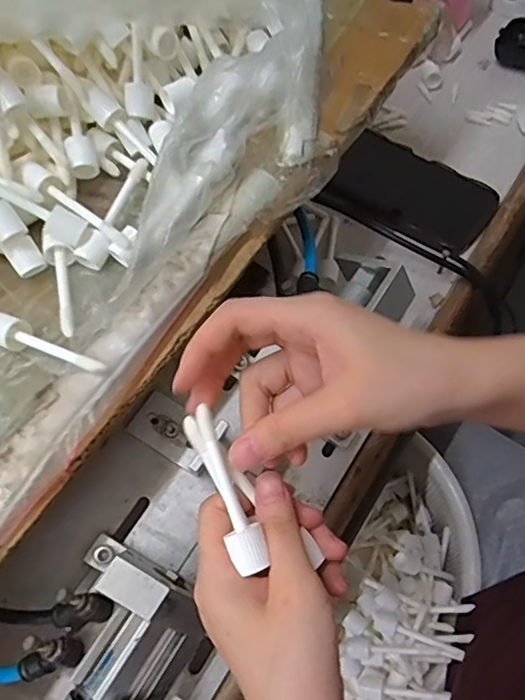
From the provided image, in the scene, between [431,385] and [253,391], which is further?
[253,391]

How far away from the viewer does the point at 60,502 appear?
1.266 feet

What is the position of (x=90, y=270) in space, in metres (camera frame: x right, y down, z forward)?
(-0.107, -0.049, 0.376)

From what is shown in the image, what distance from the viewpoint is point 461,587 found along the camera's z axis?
1.758ft

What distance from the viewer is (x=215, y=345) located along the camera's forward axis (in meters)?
0.267

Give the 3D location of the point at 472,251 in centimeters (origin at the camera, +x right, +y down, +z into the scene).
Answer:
(19.1, -8.9, 49.2)

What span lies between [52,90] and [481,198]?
364 millimetres

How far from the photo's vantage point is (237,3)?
1.316 ft

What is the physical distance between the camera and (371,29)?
0.424 metres

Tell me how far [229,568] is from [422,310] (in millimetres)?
302

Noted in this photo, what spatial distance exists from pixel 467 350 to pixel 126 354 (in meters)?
0.190

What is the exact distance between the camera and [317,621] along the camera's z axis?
23.6 cm

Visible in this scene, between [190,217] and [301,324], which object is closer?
[301,324]

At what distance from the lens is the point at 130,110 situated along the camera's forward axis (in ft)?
1.297

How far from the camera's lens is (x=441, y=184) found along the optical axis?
53.0 centimetres

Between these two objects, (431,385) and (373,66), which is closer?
(431,385)

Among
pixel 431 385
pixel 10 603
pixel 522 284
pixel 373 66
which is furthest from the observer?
pixel 522 284

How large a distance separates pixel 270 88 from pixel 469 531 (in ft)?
1.473

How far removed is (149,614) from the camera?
0.310 meters

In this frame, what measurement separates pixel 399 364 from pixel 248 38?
0.297 m

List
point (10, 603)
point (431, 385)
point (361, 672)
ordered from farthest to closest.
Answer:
point (361, 672) → point (10, 603) → point (431, 385)

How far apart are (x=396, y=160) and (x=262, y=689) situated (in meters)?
0.473

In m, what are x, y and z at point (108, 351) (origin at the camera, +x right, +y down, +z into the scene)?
(-0.087, 0.002, 0.333)
